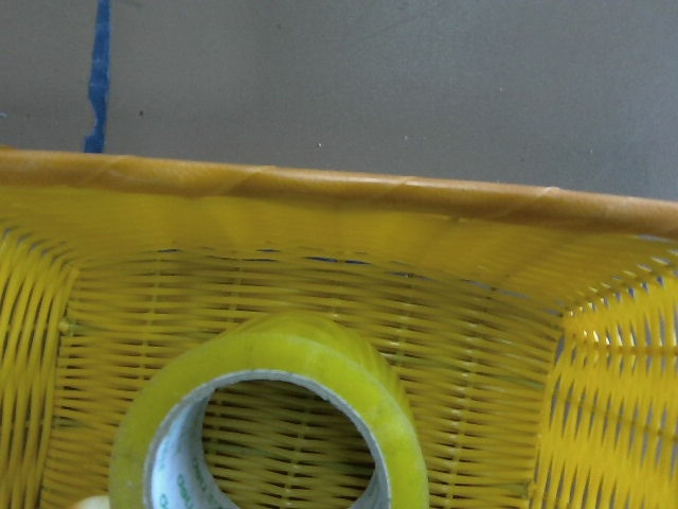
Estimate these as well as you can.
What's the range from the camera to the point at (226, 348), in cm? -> 16.1
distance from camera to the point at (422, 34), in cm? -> 21.9
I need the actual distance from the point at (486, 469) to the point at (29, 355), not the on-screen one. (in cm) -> 20.0
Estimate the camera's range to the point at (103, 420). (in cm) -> 21.6
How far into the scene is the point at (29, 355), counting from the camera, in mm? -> 207
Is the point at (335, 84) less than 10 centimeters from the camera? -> no
